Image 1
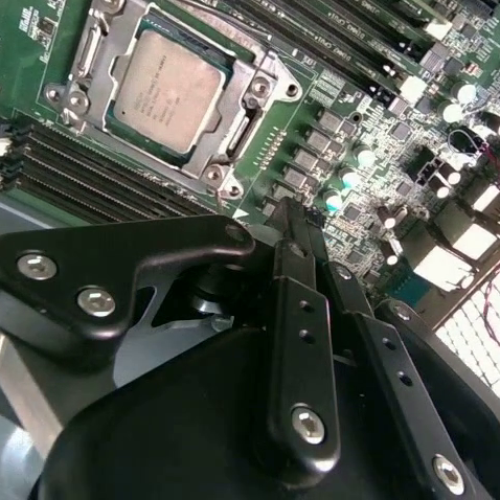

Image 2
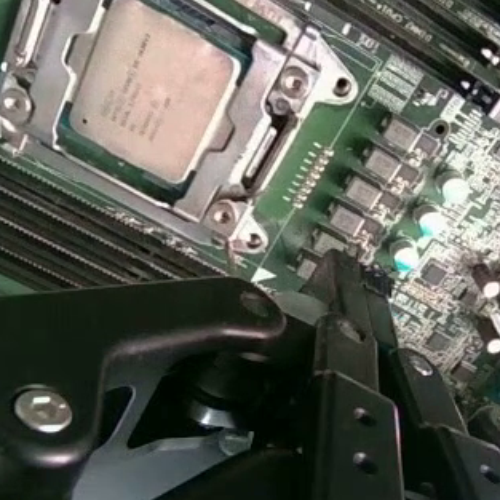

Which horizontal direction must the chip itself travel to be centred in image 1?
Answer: Right.
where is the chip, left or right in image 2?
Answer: Left.
